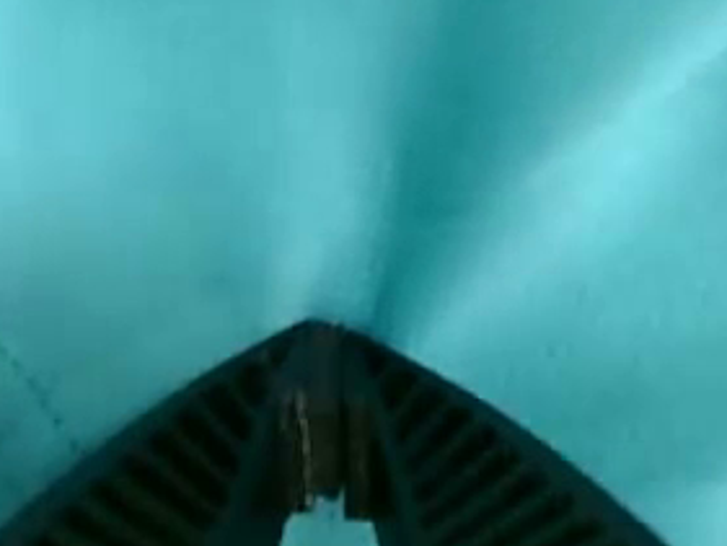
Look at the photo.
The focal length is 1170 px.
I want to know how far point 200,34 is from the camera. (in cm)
Approximately 11.7 cm.
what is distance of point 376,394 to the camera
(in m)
Approximately 0.116 m.
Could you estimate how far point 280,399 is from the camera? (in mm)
Approximately 116 mm.
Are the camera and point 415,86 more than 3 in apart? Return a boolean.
True
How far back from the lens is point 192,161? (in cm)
Approximately 12.1 cm.
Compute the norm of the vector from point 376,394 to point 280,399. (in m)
Approximately 0.009 m.
